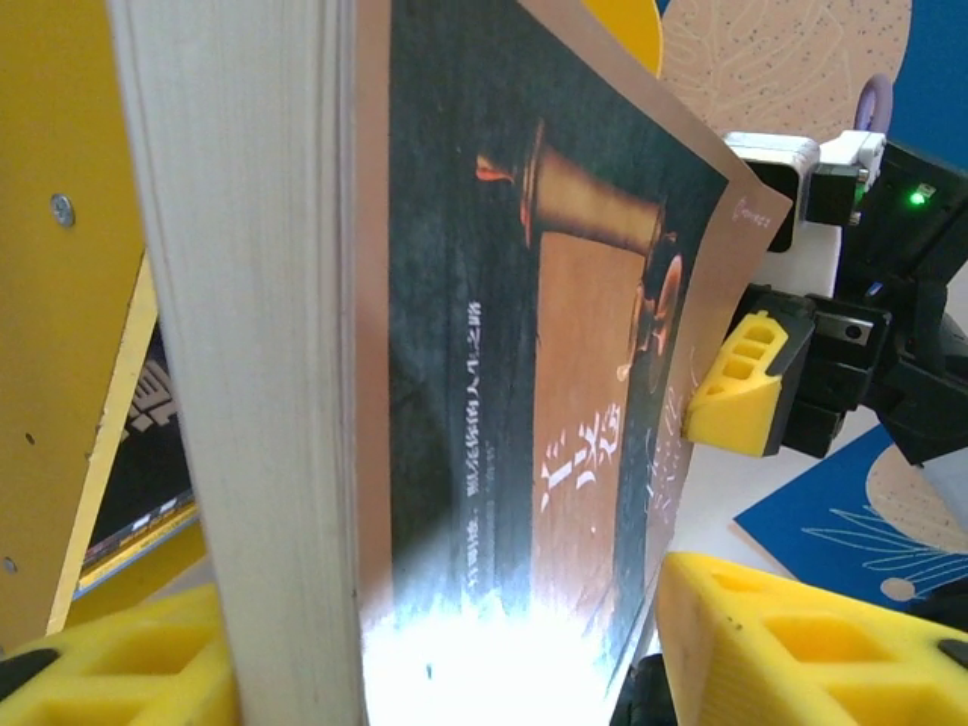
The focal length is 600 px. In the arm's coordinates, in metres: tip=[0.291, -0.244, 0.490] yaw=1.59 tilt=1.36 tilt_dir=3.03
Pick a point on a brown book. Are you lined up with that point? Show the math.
Brown book: pixel (456, 253)
Where the gripper would land if lowered vertically: (494, 583)
Gap right in the image ≈ -0.030 m
Gap up in the image ≈ 0.012 m
Image right, in the arm's axes = (cos(yaw), sin(yaw)) = (cos(1.59), sin(1.59)) = (-0.019, 1.000)
Image up, in the arm's axes = (-sin(yaw), cos(yaw)) = (-1.000, -0.019)
Move = gap right * image right + gap up * image up = -0.030 * (-0.019, 1.000) + 0.012 * (-1.000, -0.019) = (-0.011, -0.030) m
New position = tip + move = (0.291, -0.244) + (-0.011, -0.030) = (0.280, -0.274) m
Distance to move = sqrt((-0.011)^2 + (-0.030)^2) = 0.032 m
Lined up (within 0.02 m)? 0.032 >= 0.02, so no
